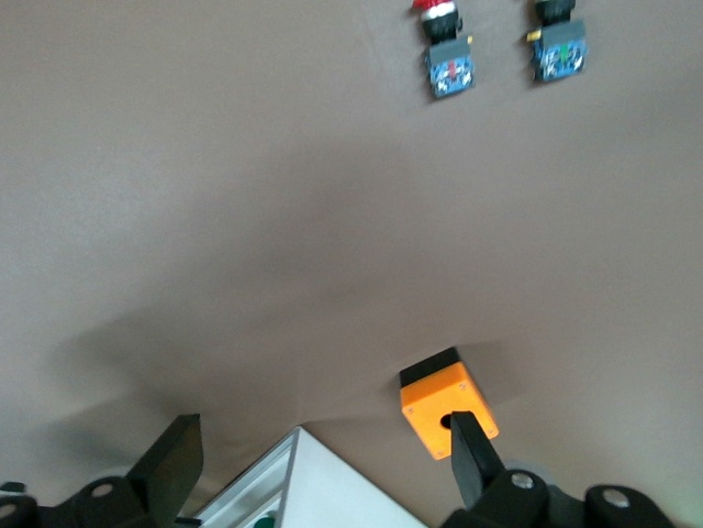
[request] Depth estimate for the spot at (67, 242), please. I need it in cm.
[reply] Somewhere near 44.0cm.
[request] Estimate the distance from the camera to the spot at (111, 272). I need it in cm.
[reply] It's roughly 45.1cm from the lens.
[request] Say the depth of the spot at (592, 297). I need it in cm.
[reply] The camera is 43.6cm from the spot at (592, 297).
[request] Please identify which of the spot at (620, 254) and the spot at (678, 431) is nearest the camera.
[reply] It looks like the spot at (620, 254) is nearer.
